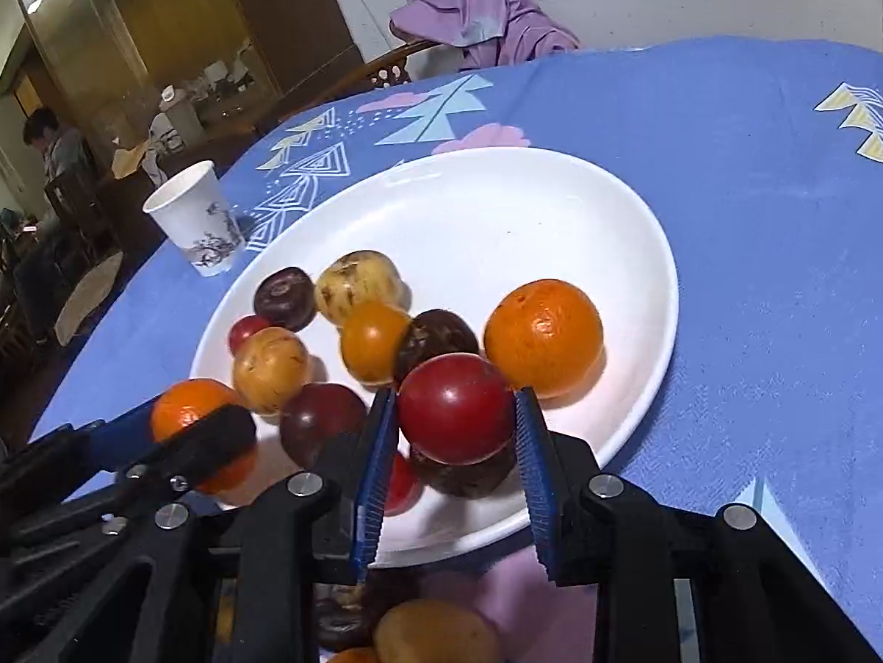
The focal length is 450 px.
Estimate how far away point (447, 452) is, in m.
0.116
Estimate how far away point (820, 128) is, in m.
0.255
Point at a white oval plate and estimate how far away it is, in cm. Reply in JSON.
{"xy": [469, 224], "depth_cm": 28.2}
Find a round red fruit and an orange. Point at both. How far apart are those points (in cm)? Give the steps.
Round red fruit: at (456, 409), depth ≈ 11.3 cm
Orange: at (542, 337), depth ≈ 15.8 cm
Gap in the image plane ≈ 3.3 cm
Depth gap = 15.8 − 11.3 = 4.5 cm
Straight-line distance = √(gap in the image plane² + depth gap²) = √(3.3² + 4.5²) = 5.6 cm
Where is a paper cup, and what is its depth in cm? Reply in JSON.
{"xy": [187, 207], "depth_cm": 31.4}
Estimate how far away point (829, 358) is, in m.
0.153
